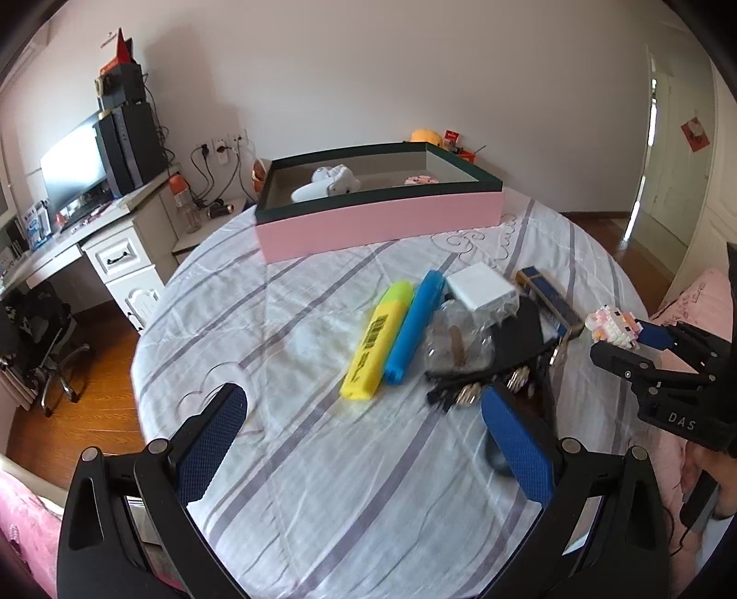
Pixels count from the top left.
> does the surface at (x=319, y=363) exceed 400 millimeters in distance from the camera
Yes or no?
no
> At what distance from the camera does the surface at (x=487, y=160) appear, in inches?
54.8 inches
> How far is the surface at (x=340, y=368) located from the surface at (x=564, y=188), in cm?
226.4 centimeters
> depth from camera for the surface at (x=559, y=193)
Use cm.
162.3 centimeters
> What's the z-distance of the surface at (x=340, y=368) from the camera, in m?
0.183 meters
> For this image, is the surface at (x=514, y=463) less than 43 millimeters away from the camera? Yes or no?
no
